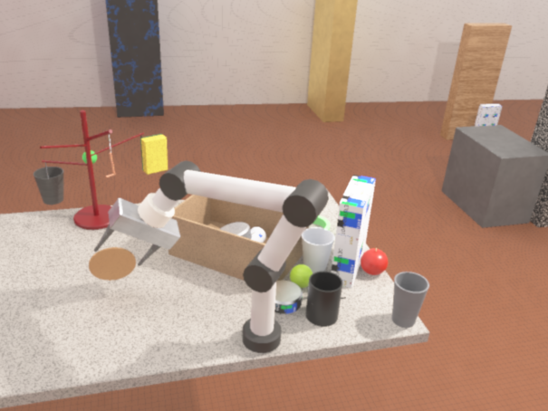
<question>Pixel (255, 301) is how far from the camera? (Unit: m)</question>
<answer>1.03 m</answer>
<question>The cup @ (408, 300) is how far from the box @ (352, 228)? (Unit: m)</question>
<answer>0.20 m</answer>
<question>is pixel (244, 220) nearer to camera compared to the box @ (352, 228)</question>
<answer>no</answer>
